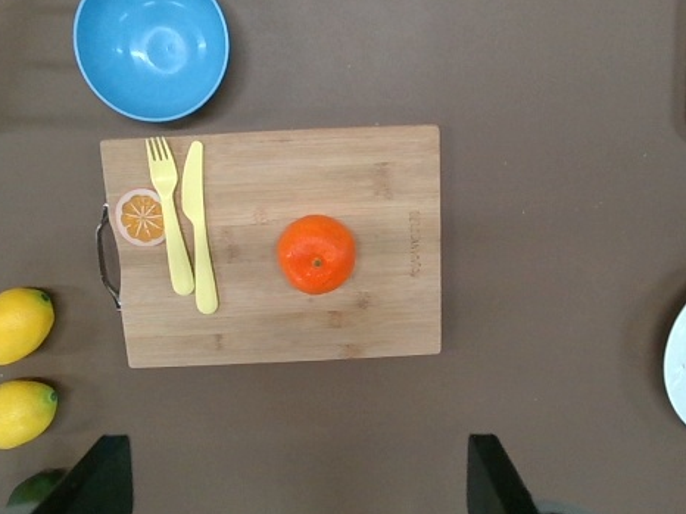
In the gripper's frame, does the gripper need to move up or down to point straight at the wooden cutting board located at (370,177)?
Up.
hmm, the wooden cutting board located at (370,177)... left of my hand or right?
Right.
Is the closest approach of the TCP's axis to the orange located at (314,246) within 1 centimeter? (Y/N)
N.
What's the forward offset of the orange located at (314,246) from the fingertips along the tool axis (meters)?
0.360 meters.
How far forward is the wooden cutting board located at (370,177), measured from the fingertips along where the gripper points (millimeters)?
408 millimeters.
